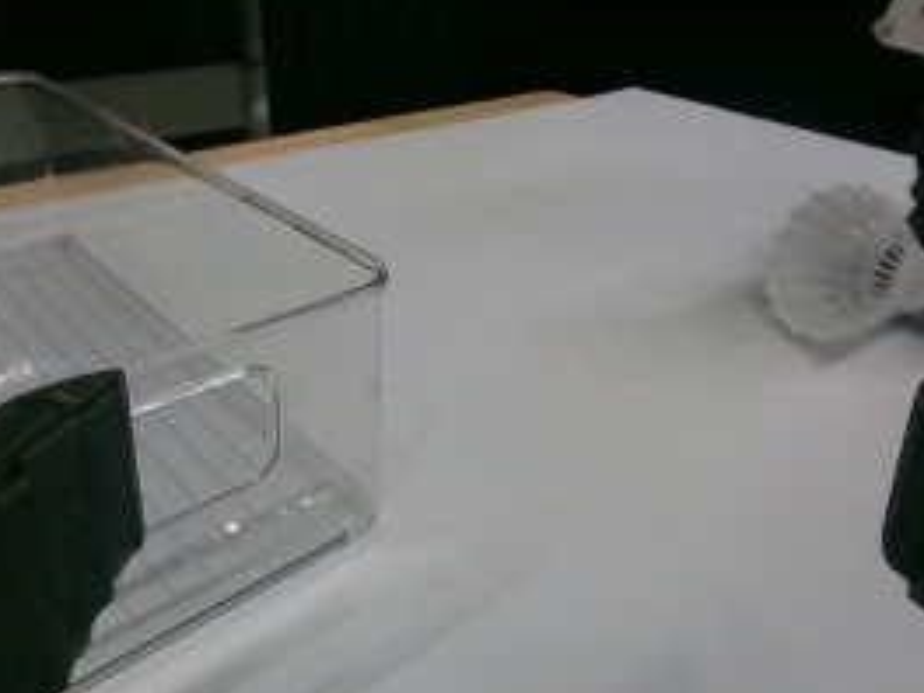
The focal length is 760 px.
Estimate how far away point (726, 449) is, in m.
0.258
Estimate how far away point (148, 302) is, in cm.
31.2
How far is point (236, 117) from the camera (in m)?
1.544
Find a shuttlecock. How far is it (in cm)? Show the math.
Pixel: (848, 267)
Edges: (782, 321), (905, 222)
Apparent size = sqrt((905 - 782)**2 + (321 - 222)**2) = 158 px
Actual size ~ 6.6 cm
Distance = focal length * actual size / apparent size = 760 * 6.6 / 158 = 31.7 cm
